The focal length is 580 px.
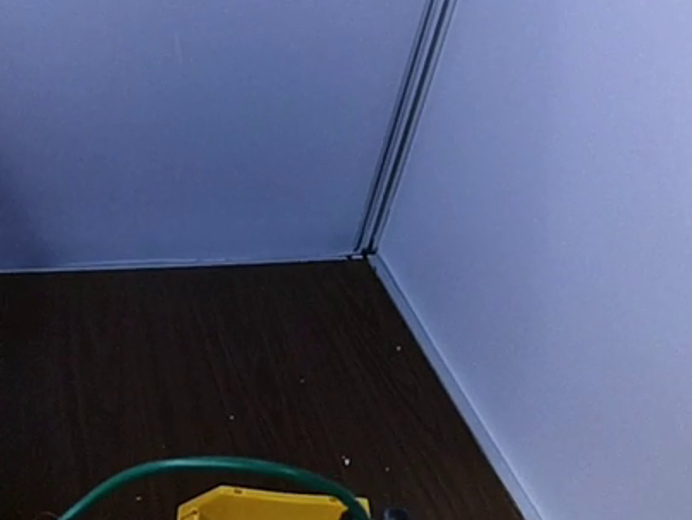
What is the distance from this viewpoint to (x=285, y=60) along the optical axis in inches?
29.96

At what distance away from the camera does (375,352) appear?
0.80 m

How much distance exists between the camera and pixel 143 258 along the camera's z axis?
0.89 meters

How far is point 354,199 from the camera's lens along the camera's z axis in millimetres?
966

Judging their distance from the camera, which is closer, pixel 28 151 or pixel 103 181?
pixel 28 151

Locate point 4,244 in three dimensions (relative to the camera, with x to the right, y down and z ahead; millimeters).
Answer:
(-512, -17, 772)

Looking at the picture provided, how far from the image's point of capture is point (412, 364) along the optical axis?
0.80 meters

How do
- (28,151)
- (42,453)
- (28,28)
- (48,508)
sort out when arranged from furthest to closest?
(28,151) > (28,28) > (42,453) > (48,508)

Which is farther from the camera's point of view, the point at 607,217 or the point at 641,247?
the point at 607,217

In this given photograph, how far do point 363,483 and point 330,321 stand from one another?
26.4 centimetres

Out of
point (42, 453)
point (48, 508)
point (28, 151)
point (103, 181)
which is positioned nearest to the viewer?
point (48, 508)

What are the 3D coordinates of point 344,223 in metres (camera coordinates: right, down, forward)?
(-0.003, -0.061, 0.993)

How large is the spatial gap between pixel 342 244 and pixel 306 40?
384mm

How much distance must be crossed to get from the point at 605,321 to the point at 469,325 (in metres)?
0.24

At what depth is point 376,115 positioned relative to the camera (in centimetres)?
87.4

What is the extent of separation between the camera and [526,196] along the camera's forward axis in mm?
661

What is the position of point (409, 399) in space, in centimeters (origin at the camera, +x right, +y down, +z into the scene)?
(8.2, 18.2, 74.6)

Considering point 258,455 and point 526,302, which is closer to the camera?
point 258,455

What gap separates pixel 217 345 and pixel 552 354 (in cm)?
41.5

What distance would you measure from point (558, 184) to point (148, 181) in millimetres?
553

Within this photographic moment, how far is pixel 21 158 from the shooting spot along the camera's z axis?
70.3 centimetres

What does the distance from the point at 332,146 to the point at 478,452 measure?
49.2 cm

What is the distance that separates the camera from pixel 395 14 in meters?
0.77
